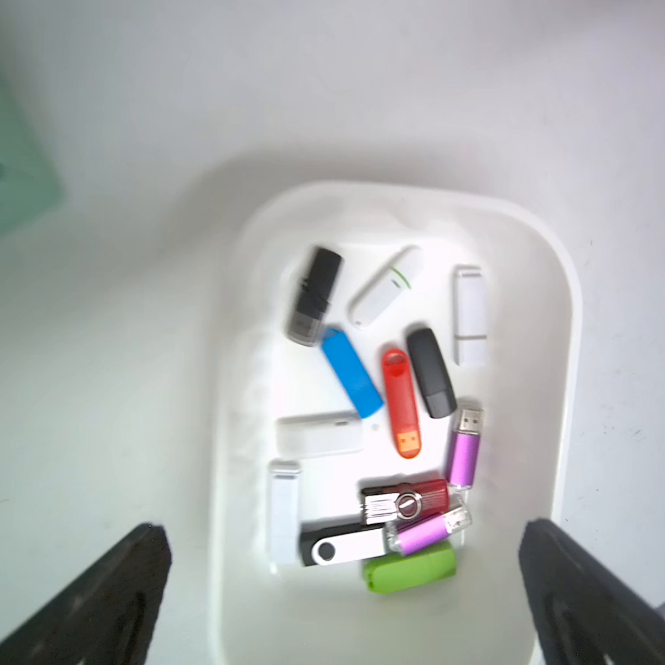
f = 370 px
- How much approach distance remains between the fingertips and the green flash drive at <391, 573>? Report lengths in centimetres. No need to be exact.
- 8 cm more.
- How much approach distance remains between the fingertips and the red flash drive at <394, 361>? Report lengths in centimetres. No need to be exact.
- 14 cm more.
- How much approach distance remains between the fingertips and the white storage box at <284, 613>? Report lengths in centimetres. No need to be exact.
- 8 cm more.
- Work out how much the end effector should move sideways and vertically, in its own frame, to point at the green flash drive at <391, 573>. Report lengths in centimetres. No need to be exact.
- Go 3 cm right and 15 cm down.
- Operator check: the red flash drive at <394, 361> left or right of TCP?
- Right, as far as I can tell.
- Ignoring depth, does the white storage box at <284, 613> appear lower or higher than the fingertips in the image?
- The white storage box at <284, 613> is lower in the image.
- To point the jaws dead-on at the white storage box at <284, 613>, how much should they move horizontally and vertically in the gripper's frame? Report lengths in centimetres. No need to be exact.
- Move the gripper 4 cm left and 18 cm down.
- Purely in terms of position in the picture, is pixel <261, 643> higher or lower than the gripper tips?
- In the picture, pixel <261, 643> appears lower than the gripper tips.
